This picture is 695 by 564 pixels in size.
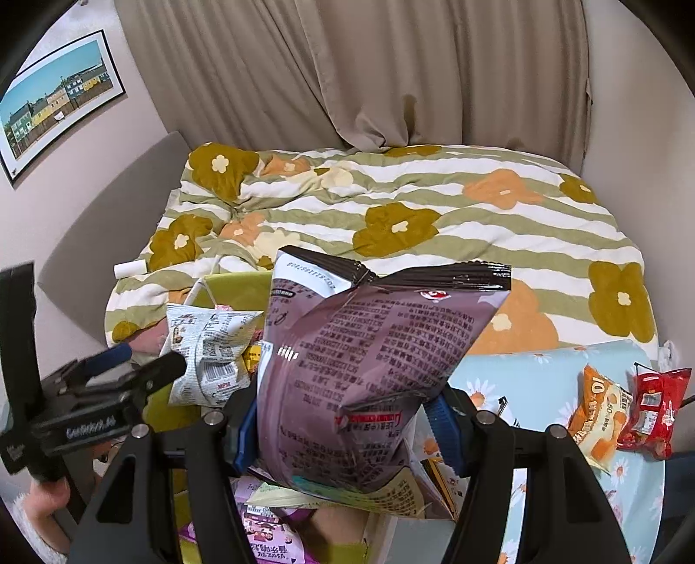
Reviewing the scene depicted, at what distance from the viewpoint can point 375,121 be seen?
39.12 inches

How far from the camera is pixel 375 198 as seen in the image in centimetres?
83.5

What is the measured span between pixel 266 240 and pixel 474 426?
80.1 cm

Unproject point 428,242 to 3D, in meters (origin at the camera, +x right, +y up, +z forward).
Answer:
(0.197, 0.133, 0.641)

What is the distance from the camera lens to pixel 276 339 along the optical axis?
90 millimetres

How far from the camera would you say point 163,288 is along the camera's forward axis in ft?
2.151

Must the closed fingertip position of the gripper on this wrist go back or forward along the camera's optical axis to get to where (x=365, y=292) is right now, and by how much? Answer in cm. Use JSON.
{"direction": "back", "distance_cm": 3.4}

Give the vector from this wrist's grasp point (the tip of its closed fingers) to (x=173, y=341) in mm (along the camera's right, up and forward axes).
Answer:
(-165, -6, 78)

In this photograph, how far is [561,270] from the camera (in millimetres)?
528

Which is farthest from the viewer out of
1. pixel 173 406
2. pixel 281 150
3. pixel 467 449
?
pixel 281 150

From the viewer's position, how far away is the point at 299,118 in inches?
41.77

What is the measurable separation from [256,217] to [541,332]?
941mm

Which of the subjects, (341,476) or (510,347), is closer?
(341,476)

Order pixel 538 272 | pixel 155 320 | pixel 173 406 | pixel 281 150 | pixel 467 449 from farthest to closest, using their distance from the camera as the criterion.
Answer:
pixel 281 150
pixel 155 320
pixel 538 272
pixel 173 406
pixel 467 449

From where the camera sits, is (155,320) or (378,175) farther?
(378,175)

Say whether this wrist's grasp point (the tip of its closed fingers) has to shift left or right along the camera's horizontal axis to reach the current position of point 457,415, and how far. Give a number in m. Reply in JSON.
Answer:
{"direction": "right", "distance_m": 0.035}

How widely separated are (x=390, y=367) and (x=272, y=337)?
43mm

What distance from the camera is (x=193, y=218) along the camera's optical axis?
0.865m

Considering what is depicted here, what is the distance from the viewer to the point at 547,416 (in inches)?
8.88

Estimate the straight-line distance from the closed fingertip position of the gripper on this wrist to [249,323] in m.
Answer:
0.135

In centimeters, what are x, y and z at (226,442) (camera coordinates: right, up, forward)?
(-3.7, -4.4, 6.5)

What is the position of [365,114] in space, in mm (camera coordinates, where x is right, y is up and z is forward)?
(69, 803, 984)

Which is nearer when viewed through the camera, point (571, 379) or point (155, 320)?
point (571, 379)

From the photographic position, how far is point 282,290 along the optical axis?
0.344 ft

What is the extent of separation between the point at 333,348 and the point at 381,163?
3.270 feet

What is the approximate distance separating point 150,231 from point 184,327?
42.41 inches

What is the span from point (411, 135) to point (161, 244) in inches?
45.17
